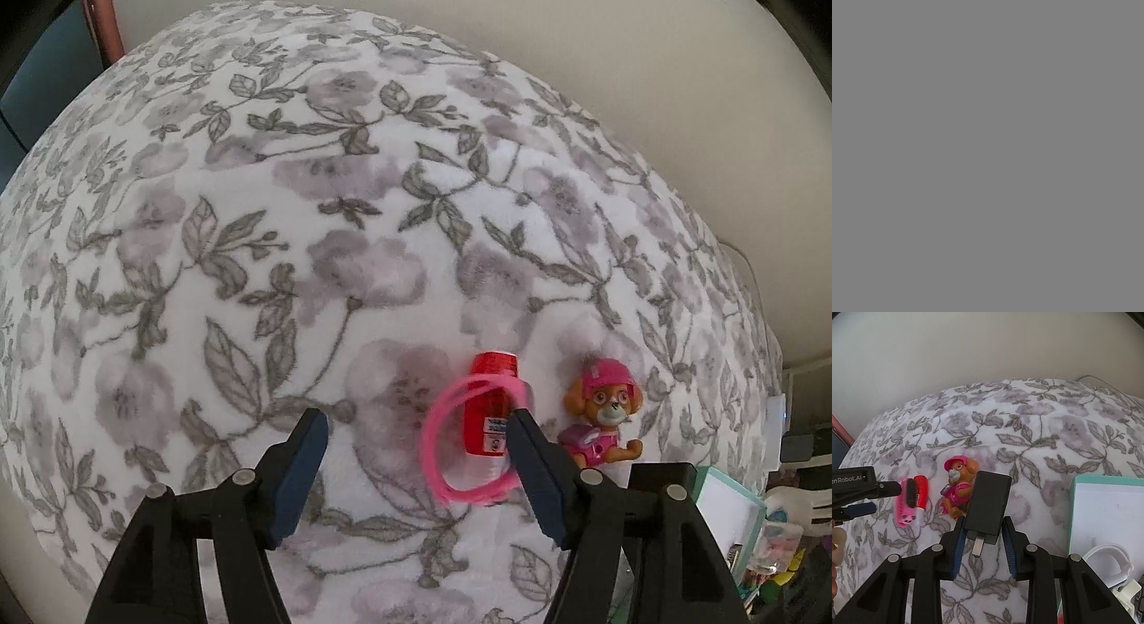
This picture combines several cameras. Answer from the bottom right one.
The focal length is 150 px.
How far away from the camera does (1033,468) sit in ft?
0.573

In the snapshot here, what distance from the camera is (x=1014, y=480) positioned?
0.580 ft

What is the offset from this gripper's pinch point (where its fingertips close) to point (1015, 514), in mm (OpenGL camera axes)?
(34, -3, -28)

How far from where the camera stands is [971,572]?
12.7 cm

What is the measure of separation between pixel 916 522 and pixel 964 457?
113mm

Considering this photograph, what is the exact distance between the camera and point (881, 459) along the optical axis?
27.7cm

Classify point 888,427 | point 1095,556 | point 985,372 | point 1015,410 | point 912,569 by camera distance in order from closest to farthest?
point 912,569 → point 1095,556 → point 1015,410 → point 985,372 → point 888,427

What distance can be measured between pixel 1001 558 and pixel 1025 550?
0.252 ft

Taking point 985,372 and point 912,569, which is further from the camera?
point 985,372

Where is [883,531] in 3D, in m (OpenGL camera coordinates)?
(-0.174, -0.101, -0.184)

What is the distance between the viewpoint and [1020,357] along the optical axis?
12.16 inches

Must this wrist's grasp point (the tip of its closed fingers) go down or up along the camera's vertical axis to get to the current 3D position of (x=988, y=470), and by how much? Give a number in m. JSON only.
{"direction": "up", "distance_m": 0.045}

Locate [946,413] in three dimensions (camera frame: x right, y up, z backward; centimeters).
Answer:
(-9.3, 12.6, -31.4)

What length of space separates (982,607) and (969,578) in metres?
0.038

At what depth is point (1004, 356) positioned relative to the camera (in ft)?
1.043

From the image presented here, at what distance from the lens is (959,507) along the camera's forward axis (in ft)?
0.534

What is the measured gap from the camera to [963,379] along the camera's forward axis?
40.4 centimetres

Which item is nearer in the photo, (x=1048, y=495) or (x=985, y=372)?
(x=1048, y=495)

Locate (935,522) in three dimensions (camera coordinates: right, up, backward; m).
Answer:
(-0.068, -0.070, -0.172)

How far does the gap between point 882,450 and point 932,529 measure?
0.313 meters

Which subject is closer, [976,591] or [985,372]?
[976,591]

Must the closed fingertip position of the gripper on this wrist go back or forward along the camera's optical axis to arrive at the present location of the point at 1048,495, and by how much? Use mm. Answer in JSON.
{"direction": "forward", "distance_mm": 30}

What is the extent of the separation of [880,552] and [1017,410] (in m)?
0.341

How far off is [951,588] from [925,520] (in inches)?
3.82

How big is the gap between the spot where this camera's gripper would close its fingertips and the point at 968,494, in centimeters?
4.3

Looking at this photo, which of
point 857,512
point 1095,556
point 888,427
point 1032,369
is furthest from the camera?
point 888,427

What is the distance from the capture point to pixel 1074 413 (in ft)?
0.710
